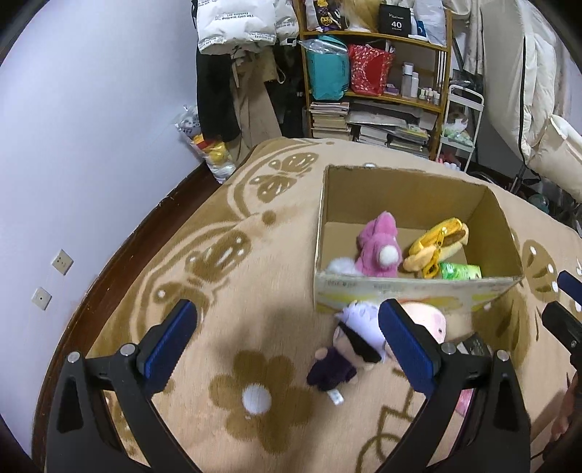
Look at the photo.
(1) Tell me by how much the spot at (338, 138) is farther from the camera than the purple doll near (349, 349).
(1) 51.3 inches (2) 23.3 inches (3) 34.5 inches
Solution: (3)
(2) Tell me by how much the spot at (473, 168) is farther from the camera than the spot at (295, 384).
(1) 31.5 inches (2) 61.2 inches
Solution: (1)
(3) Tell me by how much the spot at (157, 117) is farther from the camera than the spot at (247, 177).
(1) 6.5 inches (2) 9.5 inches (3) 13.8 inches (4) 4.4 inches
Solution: (3)
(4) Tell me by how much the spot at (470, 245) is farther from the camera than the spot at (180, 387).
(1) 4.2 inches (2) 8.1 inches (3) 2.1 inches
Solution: (3)
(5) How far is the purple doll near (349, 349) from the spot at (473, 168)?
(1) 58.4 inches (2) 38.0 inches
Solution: (1)
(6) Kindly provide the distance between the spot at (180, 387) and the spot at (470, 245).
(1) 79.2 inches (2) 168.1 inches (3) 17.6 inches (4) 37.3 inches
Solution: (3)
